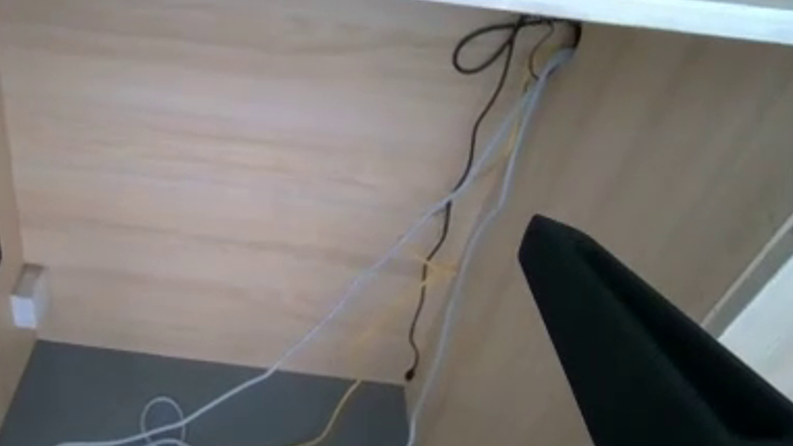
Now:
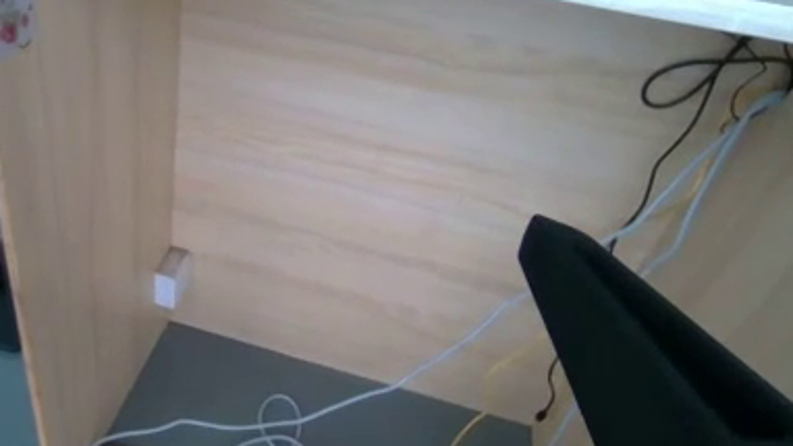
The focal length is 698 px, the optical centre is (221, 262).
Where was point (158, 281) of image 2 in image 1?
[15, 302]
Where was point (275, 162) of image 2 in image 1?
[117, 165]
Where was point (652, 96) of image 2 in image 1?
[463, 62]
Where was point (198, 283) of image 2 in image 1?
[59, 297]
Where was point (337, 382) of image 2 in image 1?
[215, 375]
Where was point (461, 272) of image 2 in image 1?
[317, 251]
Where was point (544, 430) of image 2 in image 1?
[415, 388]
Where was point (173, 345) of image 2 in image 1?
[44, 365]
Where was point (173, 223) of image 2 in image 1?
[22, 240]
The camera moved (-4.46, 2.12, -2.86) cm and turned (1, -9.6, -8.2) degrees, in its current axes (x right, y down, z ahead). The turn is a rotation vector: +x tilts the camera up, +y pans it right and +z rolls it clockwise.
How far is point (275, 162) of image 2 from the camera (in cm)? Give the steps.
In image 1: (117, 165)
Lens distortion: small
With the camera's turn undone = (117, 165) rotated by (-1, 9.6, 8.2) degrees = (248, 173)
Shift in x = 248 - 275 = -27 px
Pixels from centre = 248 - 221 = 27 px
Depth = (focal length * move right - pixels from centre * move ahead) / shift = (698 * (-4.46) - 27 * (-2.86)) / (-27) = (-3113.08 - (-77.22)) / (-27) = -3035.86 / (-27) = 112.4 cm
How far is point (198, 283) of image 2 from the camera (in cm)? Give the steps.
In image 1: (59, 297)
Lens distortion: small
With the camera's turn undone = (59, 297) rotated by (-1, 9.6, 8.2) degrees = (174, 294)
Shift in x = 174 - 198 = -24 px
Pixels from centre = 174 - 221 = -47 px
Depth = (focal length * move right - pixels from centre * move ahead) / shift = (698 * (-4.46) - (-47) * (-2.86)) / (-24) = (-3113.08 - 134.42) / (-24) = -3247.5 / (-24) = 135.3 cm
